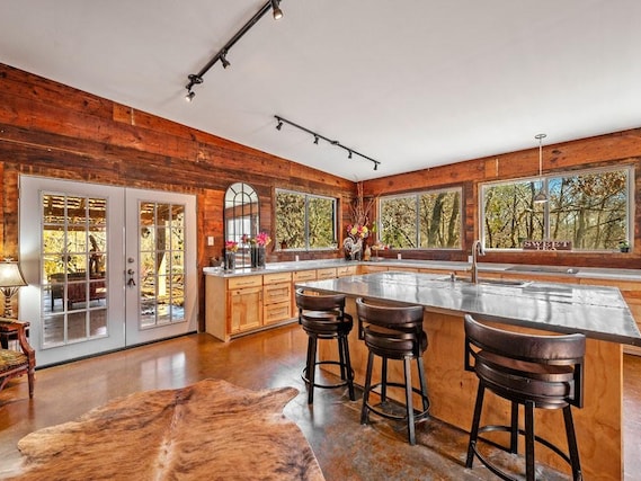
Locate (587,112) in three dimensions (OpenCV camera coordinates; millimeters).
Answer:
(2967, -1429, 3479)

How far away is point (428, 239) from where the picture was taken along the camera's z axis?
5885 millimetres

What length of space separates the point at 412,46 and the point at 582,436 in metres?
2.86

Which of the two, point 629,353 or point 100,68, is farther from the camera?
point 629,353

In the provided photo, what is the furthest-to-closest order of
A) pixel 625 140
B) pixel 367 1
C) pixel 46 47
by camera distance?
pixel 625 140 > pixel 46 47 > pixel 367 1

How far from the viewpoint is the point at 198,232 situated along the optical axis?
447cm

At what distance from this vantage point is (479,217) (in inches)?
204

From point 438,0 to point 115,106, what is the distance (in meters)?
3.72

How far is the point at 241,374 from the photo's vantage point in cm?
304

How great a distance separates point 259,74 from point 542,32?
2370mm

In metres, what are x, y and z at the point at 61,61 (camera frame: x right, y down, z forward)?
(-2.55, -1.76, 2.98)

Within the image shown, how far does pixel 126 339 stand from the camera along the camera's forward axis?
377 cm

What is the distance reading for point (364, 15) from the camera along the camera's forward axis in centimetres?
224

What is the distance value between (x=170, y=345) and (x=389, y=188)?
4775mm

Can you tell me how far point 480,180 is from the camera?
5.14 meters

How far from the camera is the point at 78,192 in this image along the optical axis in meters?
3.45

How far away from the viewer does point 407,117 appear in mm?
3819

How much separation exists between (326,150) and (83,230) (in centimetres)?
352

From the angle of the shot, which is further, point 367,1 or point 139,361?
point 139,361

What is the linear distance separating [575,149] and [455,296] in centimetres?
363

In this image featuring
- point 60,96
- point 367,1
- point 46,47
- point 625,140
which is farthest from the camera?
point 625,140

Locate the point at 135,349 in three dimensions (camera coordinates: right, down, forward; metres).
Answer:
(-2.28, 1.35, 3.75)

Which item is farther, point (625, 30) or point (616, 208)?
point (616, 208)
